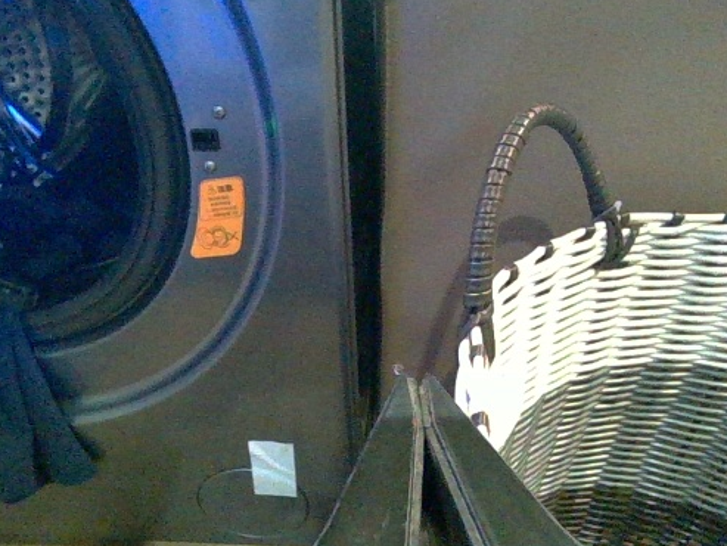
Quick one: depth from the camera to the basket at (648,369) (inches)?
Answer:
17.5 inches.
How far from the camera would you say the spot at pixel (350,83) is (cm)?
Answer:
I'd estimate 38.0 centimetres.
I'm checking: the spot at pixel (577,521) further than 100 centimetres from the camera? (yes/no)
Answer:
No
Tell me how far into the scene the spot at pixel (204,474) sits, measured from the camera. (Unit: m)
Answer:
About 0.566 metres.
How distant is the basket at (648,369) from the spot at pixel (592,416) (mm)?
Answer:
It's about 57 millimetres.
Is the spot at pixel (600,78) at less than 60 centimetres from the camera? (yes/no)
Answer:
Yes
